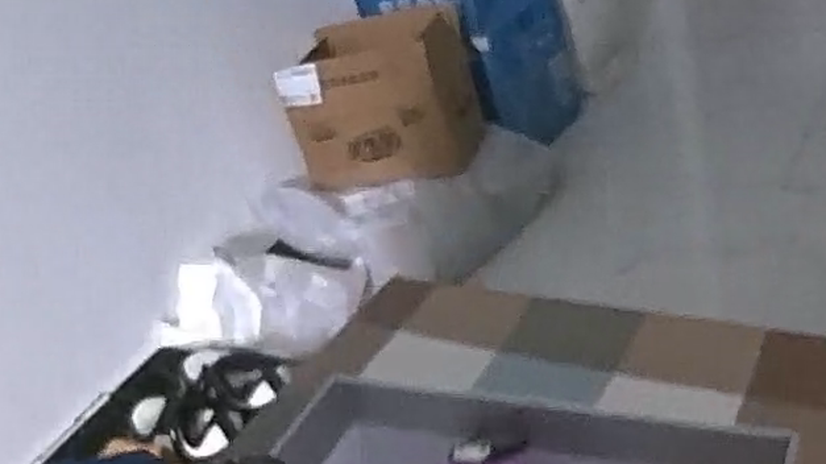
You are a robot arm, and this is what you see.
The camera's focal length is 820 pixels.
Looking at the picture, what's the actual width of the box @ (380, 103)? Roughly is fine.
about 288 millimetres

